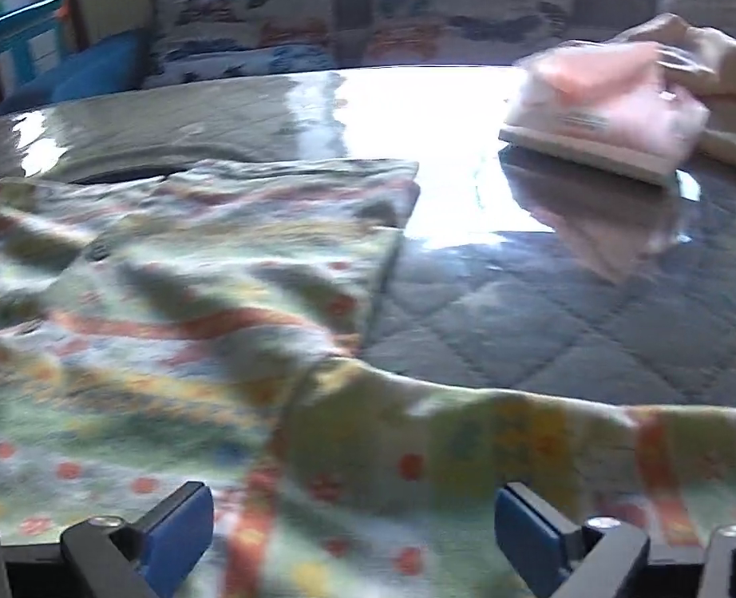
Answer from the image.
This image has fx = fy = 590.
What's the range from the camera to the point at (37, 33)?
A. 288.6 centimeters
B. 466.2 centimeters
A
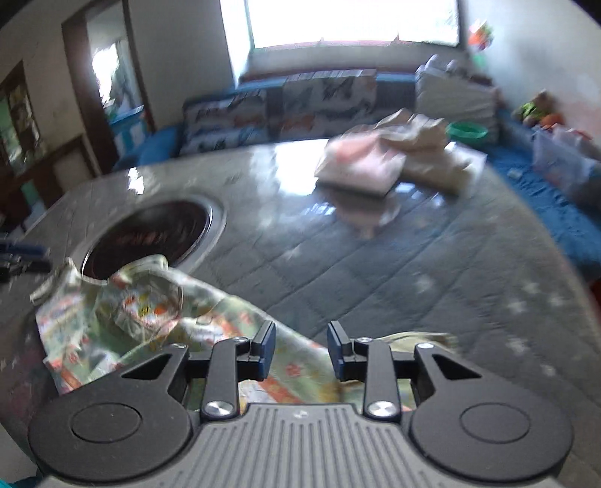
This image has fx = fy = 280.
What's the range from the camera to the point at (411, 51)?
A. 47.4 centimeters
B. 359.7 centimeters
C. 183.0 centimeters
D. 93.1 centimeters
C
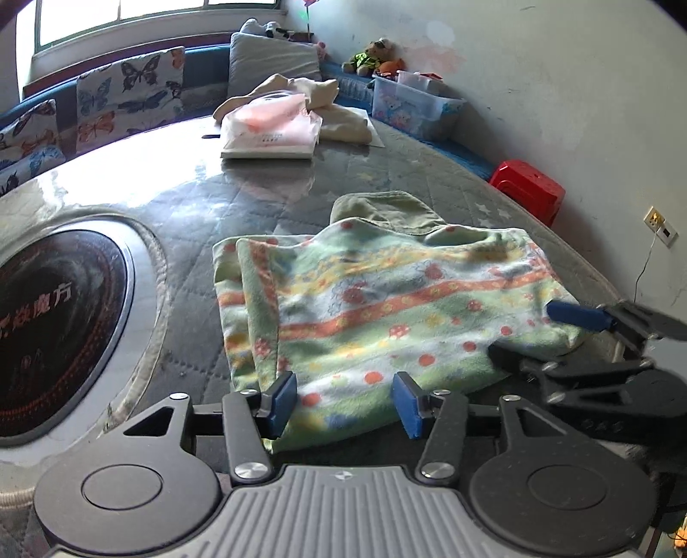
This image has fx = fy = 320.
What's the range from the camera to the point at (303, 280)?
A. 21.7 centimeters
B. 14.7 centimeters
A
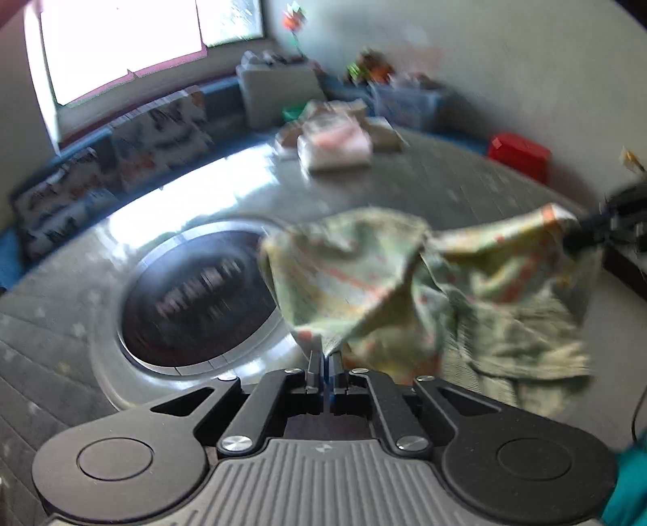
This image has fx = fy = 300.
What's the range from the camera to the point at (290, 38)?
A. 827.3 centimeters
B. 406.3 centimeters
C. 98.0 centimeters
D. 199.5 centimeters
D
